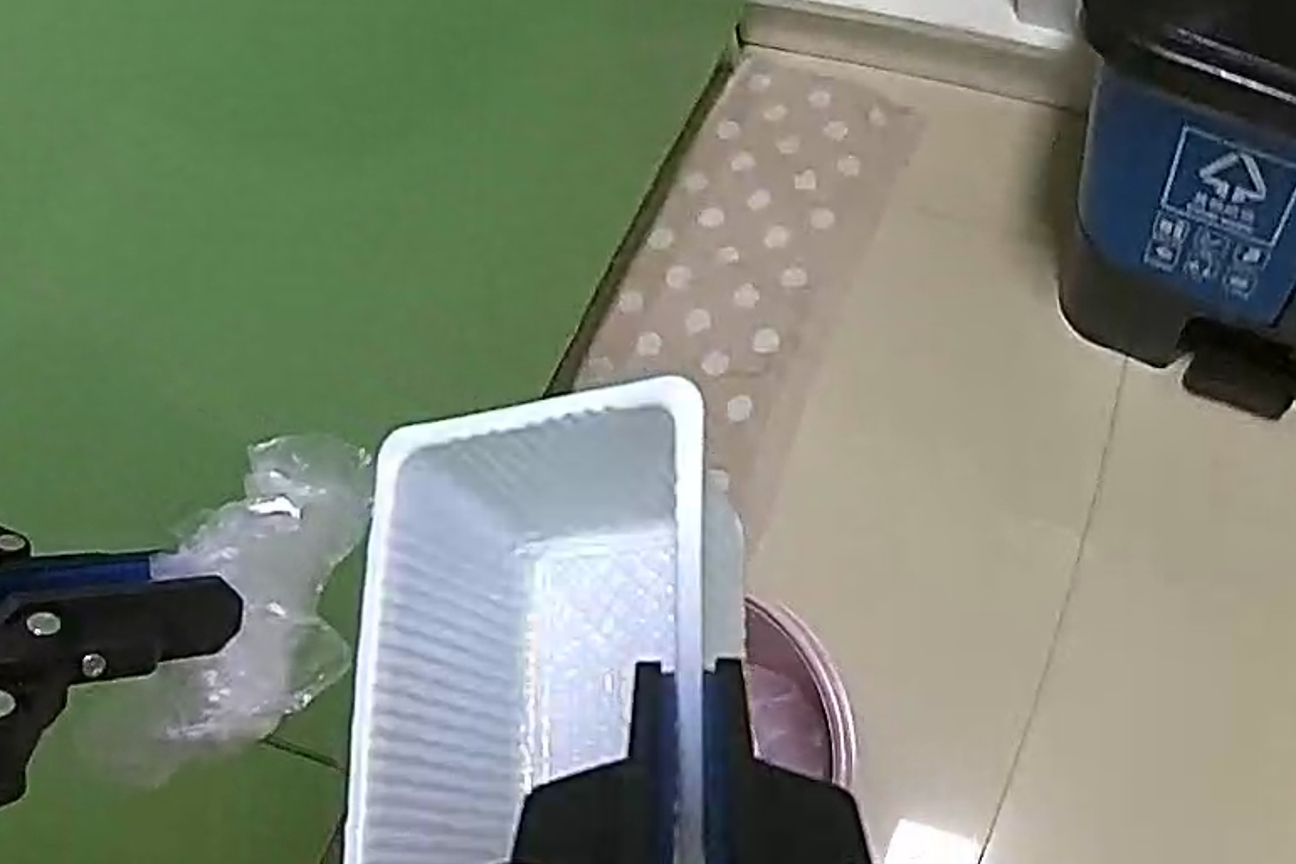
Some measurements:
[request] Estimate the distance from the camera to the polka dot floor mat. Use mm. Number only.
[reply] 956
